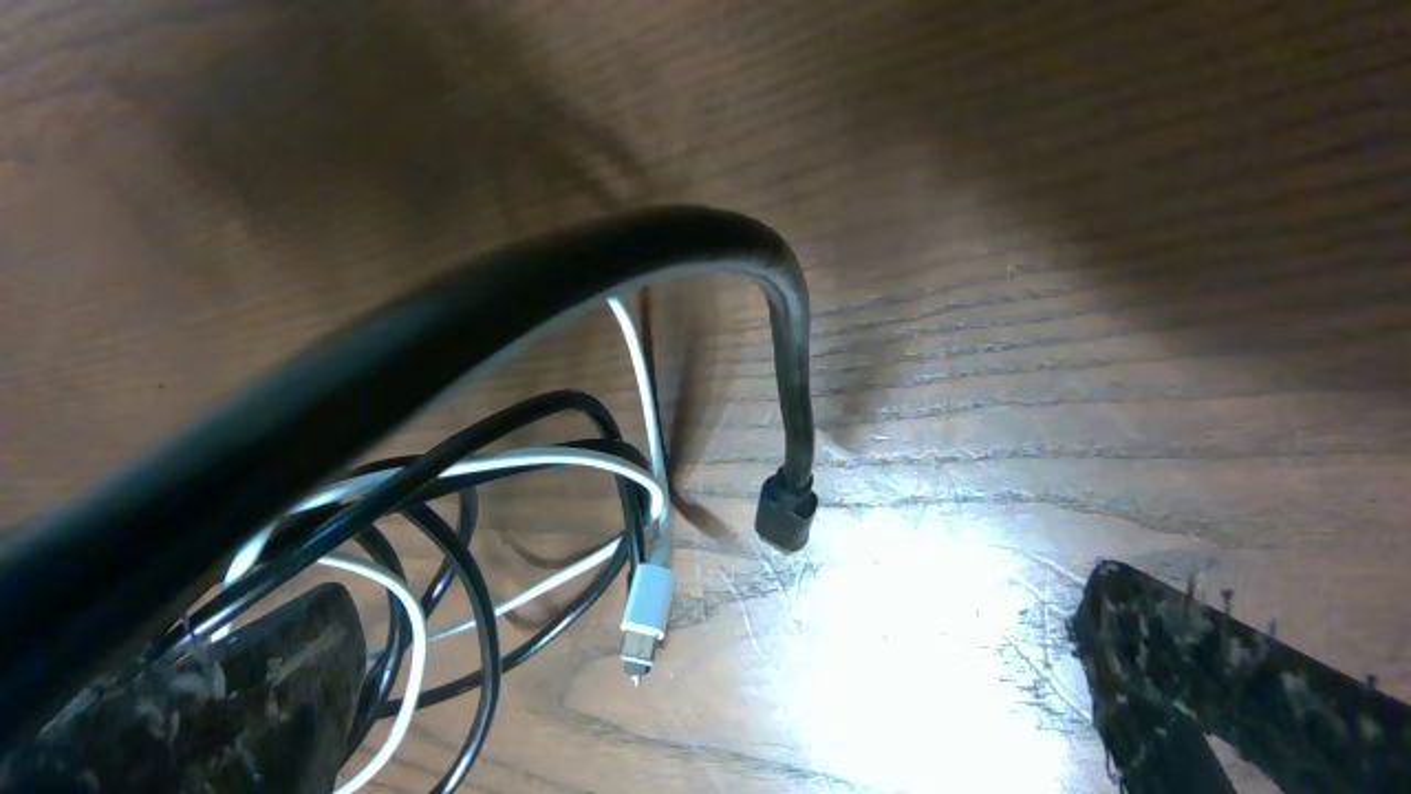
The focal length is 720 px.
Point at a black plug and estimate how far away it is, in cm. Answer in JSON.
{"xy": [785, 512], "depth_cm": 17.2}
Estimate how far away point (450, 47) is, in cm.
19.3
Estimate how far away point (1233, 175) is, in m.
0.128
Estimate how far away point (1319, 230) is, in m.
0.124
